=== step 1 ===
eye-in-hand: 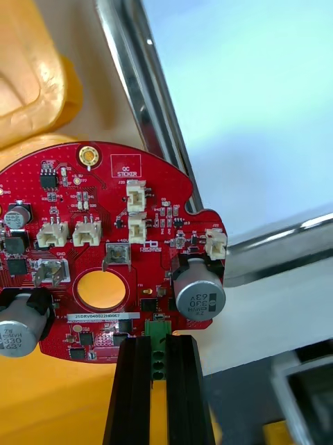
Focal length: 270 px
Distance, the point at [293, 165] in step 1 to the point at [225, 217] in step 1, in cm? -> 7.1
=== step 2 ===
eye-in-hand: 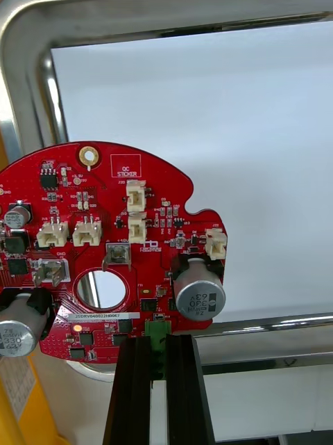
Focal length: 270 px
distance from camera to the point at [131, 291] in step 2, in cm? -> 11.5
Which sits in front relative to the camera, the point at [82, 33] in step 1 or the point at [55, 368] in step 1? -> point at [82, 33] in step 1
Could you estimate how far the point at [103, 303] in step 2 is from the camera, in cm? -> 21.8
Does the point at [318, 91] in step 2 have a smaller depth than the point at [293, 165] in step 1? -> Yes.
